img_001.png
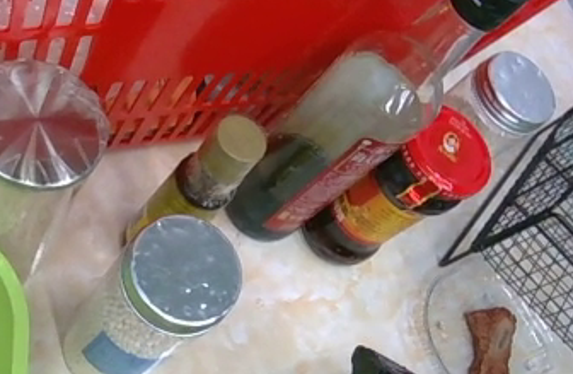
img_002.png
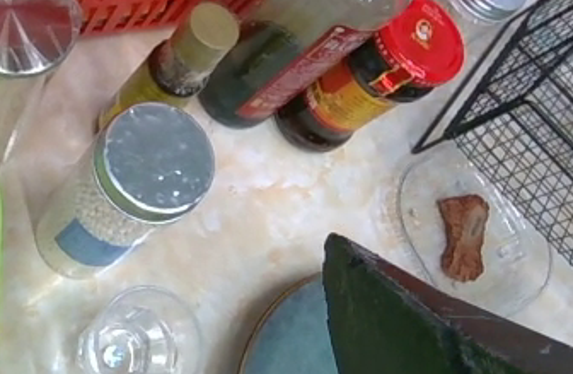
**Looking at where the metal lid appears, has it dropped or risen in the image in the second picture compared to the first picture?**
risen

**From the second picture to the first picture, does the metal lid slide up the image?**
no

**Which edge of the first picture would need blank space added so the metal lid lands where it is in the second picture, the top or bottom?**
bottom

